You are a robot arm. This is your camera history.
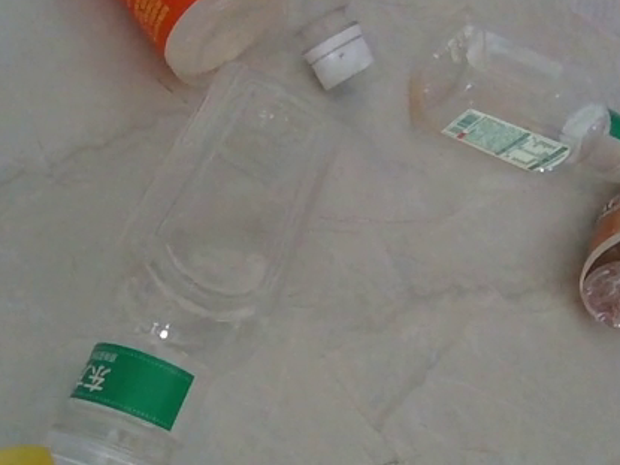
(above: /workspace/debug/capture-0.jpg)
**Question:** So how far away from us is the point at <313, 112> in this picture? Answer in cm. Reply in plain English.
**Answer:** It's 30.8 centimetres away.

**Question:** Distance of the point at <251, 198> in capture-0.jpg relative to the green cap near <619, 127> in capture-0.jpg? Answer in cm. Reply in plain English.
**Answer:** They're about 23.8 centimetres apart.

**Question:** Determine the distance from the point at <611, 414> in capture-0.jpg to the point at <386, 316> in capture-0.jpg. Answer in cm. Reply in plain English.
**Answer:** I'd say 16.0 centimetres.

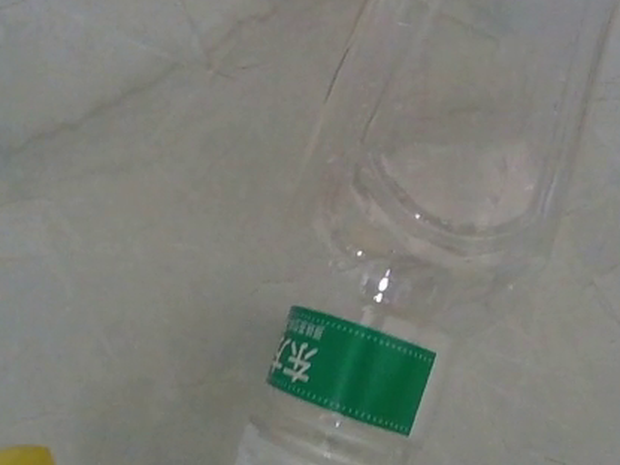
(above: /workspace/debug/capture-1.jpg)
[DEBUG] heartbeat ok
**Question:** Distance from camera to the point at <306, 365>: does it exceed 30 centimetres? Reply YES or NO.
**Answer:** NO

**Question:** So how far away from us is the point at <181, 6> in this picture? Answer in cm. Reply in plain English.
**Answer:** 17.7 centimetres.

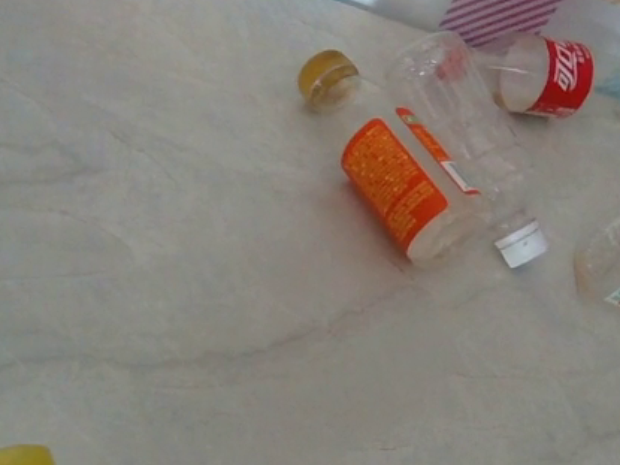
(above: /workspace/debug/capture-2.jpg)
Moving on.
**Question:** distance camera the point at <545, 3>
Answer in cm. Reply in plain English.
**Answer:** Close to 50.0 centimetres.

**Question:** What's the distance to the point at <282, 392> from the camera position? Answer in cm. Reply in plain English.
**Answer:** Depth: 30.6 centimetres.

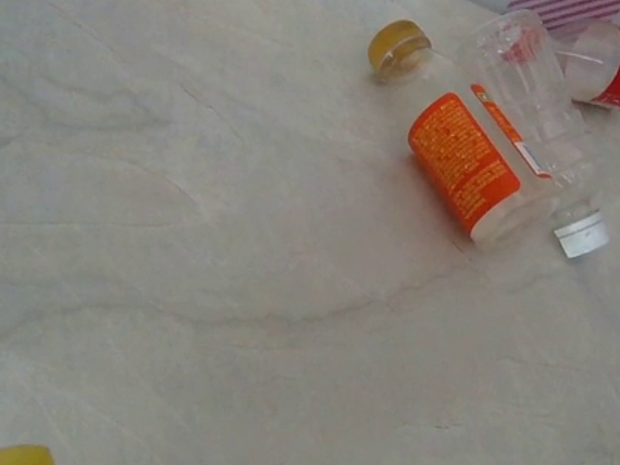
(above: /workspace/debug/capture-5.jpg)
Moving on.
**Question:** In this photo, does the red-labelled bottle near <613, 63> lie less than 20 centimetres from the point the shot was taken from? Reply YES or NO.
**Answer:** NO

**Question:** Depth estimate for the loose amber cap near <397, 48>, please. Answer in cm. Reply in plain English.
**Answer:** Maybe 38.3 centimetres.

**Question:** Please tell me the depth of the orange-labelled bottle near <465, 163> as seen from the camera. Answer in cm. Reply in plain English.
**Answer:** Close to 33.5 centimetres.

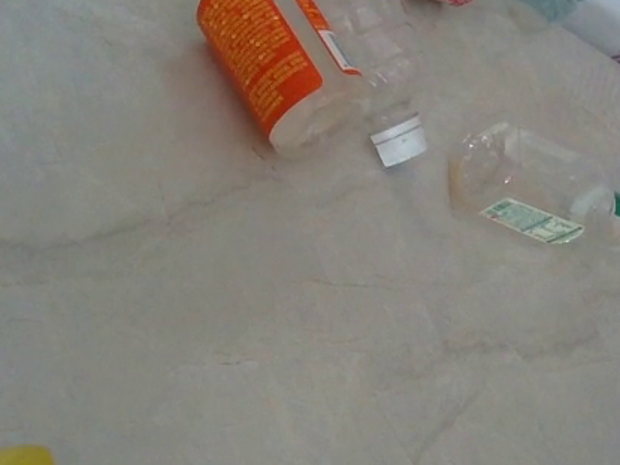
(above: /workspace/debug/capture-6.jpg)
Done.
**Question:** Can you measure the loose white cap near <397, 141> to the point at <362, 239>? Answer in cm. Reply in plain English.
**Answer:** It comes to 6.2 centimetres.

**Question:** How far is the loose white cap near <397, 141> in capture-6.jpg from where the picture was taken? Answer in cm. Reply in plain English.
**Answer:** 34.5 centimetres or so.

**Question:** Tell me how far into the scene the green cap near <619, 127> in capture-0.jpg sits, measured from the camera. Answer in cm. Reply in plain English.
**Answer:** About 34.6 centimetres from the camera.

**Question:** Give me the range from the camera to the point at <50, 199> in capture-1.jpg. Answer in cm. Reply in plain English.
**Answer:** 16.3 centimetres or so.

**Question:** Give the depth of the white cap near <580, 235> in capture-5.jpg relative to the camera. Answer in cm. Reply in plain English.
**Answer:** The white cap near <580, 235> in capture-5.jpg sits about 37.0 centimetres away.

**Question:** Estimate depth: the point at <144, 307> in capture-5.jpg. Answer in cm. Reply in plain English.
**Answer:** Estimated at 28.7 centimetres.

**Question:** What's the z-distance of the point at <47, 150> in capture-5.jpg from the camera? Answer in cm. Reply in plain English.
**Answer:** The point at <47, 150> in capture-5.jpg sits about 31.2 centimetres away.

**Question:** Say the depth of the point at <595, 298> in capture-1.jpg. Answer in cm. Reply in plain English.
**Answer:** I'd estimate 17.9 centimetres.

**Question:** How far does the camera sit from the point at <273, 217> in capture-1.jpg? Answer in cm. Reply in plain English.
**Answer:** It's about 17.0 centimetres away.

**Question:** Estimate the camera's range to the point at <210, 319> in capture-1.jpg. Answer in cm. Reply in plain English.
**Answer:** Roughly 16.3 centimetres from the viewpoint.

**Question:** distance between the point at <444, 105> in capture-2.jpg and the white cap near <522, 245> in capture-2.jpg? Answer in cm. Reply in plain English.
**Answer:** Somewhere around 10.5 centimetres.

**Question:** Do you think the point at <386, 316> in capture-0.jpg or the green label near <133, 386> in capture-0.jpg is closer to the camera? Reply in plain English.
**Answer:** That would be the green label near <133, 386> in capture-0.jpg.

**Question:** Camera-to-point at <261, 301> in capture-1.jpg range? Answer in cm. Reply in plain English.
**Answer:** The point at <261, 301> in capture-1.jpg sits about 16.6 centimetres away.

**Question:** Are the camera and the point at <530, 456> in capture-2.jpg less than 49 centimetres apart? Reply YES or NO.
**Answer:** YES

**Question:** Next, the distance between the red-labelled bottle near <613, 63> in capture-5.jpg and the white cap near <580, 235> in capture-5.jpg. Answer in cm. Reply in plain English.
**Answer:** About 15.7 centimetres.

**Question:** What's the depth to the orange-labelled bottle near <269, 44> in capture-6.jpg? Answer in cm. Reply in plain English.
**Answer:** Approximately 28.4 centimetres.

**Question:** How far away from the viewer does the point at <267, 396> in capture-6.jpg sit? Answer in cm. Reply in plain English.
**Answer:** 27.5 centimetres from the camera.

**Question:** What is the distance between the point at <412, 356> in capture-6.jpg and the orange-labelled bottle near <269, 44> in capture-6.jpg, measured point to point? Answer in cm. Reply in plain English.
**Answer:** I'd say 18.2 centimetres.

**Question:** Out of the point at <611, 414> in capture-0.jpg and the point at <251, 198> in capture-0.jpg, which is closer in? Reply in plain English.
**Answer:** The point at <251, 198> in capture-0.jpg, by the look of it.

